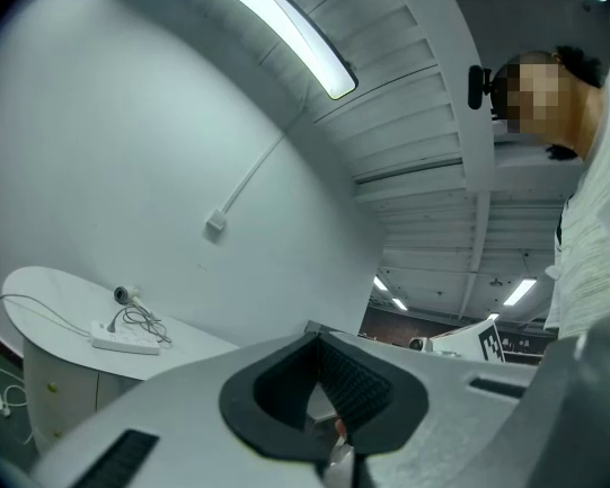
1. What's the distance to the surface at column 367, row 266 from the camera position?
Looks like 206.0 centimetres.
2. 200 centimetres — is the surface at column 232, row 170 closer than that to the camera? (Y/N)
Y
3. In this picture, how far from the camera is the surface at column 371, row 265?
Estimated at 213.3 centimetres.
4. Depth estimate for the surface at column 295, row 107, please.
Depth: 130.5 centimetres.
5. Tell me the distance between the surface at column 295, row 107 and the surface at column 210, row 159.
About 94.8 centimetres, straight-line.
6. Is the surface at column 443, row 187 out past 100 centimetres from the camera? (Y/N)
Y
